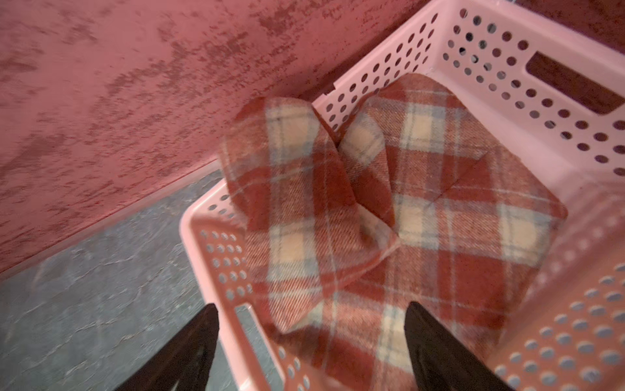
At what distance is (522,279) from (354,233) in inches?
5.70

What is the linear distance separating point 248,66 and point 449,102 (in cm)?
20.7

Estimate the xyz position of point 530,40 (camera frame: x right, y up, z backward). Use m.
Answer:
(0.184, 0.116, -0.182)

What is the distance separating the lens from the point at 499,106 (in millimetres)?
231

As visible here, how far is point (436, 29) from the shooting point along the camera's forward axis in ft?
0.741

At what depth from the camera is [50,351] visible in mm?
294

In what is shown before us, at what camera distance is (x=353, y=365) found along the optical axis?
0.596ft

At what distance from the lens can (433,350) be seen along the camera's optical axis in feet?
0.236

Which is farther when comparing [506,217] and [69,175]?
[69,175]

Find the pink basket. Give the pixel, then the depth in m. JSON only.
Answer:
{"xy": [490, 50], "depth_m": 0.210}

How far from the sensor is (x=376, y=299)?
0.182 m

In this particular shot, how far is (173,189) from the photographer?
0.325 metres

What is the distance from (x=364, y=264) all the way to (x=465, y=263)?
0.293ft

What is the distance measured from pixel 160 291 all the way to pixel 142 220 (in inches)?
4.10

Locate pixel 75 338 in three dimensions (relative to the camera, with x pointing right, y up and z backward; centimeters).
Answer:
(-31.0, -18.4, -29.1)

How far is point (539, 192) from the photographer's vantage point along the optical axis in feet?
0.606

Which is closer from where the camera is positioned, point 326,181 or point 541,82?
point 326,181

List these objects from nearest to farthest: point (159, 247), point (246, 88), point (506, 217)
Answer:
point (506, 217) < point (246, 88) < point (159, 247)
